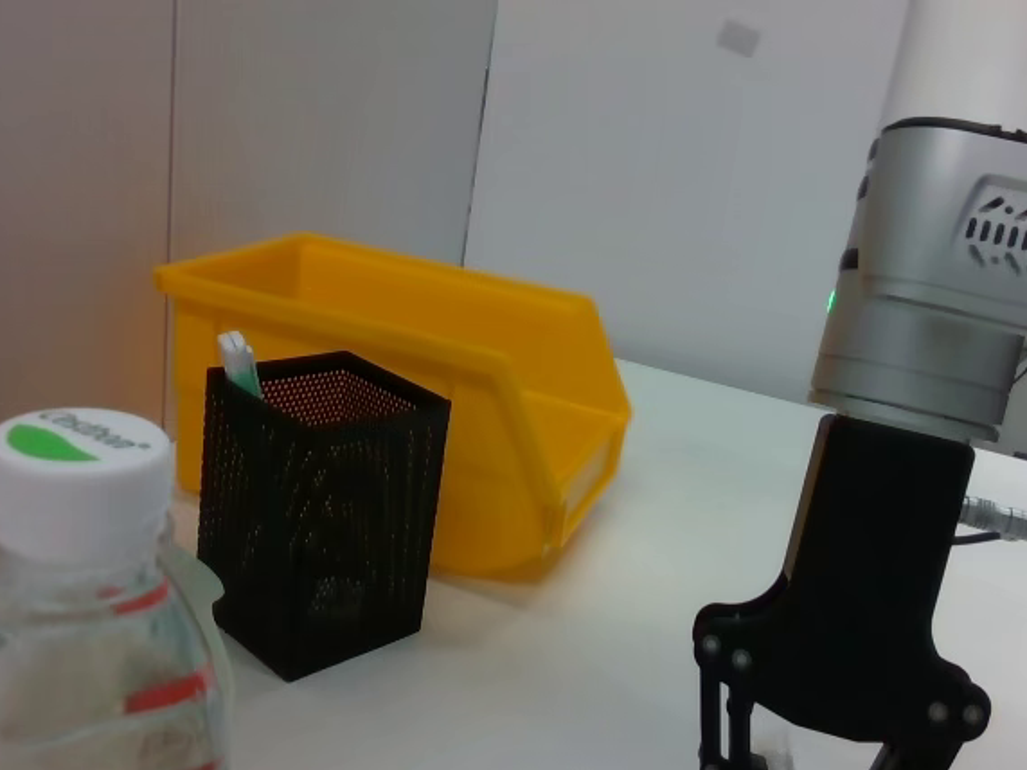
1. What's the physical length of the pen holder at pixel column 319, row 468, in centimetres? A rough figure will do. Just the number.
14
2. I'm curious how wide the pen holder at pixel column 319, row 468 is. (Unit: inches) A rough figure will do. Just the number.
4
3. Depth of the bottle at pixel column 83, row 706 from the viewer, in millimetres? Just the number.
210
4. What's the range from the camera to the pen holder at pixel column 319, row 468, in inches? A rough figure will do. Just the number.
16
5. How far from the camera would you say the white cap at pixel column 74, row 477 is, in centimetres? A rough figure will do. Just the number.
19
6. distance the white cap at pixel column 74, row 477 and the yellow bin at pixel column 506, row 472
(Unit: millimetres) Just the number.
320
